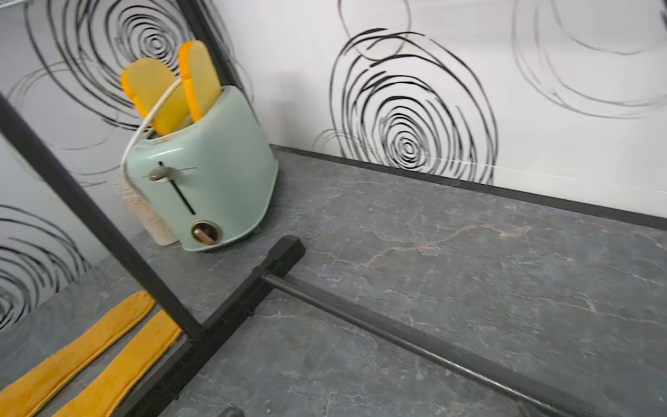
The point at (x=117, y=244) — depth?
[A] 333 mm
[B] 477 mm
[A]

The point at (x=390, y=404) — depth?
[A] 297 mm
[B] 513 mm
[A]

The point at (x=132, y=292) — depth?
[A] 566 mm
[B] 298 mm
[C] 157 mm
[A]

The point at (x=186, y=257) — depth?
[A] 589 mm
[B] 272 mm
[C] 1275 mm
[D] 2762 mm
[A]

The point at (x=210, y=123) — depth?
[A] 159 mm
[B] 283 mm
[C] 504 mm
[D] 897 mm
[C]

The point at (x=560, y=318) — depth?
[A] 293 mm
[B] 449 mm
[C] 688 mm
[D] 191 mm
[A]

